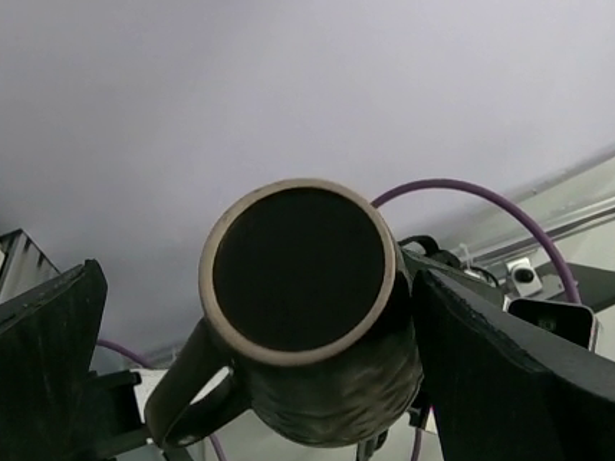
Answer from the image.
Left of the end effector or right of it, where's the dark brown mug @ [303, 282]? right
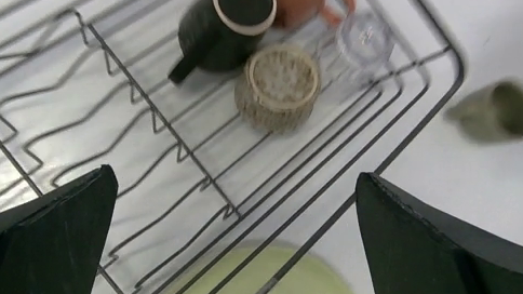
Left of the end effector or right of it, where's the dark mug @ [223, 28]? left
